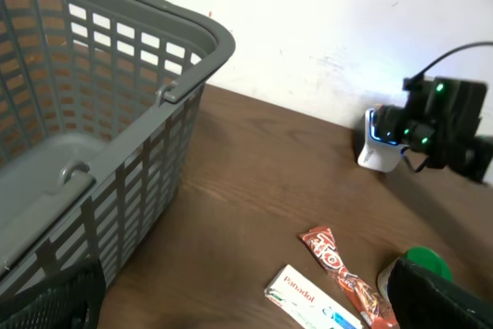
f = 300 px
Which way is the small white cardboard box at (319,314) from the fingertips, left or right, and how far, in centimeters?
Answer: right: 9.9
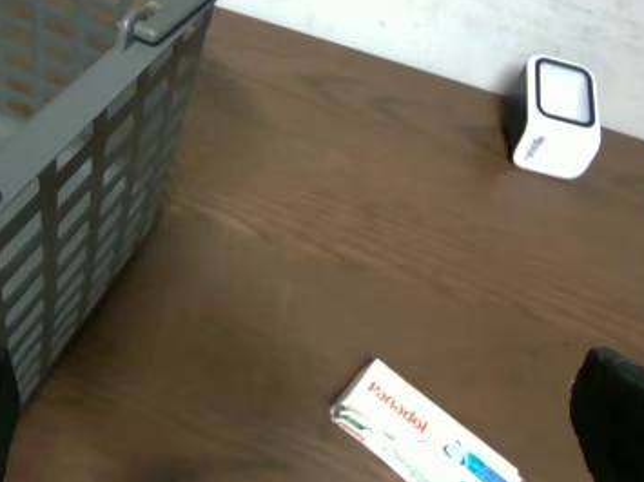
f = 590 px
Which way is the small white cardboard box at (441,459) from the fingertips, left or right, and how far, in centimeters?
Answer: right: 10.1
